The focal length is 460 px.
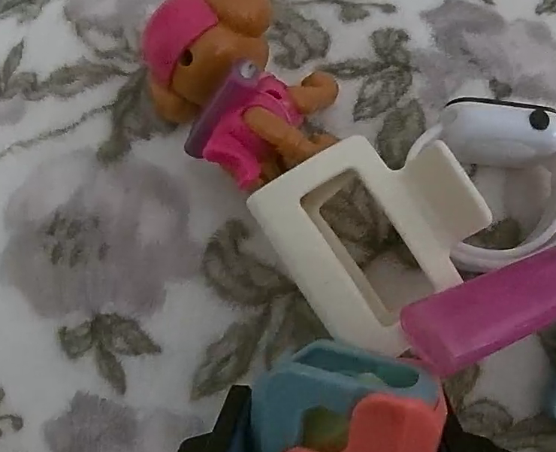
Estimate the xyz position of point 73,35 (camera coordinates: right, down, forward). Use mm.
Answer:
(-85, -80, 166)

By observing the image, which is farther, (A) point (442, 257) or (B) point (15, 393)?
(B) point (15, 393)

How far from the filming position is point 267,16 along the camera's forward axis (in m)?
0.127

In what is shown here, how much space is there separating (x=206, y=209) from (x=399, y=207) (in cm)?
6.1

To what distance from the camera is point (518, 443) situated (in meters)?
0.113

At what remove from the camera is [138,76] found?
0.157 metres

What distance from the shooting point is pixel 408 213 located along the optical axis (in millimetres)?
106

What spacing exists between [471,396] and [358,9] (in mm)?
141

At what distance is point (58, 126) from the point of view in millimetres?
154

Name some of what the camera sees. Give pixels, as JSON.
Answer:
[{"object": "white charger cable", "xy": [515, 133]}]

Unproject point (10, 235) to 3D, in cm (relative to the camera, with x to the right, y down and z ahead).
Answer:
(-9.5, 0.0, 14.3)

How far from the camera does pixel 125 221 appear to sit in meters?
0.141

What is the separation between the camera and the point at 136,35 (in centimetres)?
16.3

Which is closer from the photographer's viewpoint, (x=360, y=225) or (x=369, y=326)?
(x=369, y=326)

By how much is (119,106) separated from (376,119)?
0.088 metres

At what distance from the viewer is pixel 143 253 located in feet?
0.451

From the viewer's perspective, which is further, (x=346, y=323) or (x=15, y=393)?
(x=15, y=393)

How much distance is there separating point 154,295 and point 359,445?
0.077 m
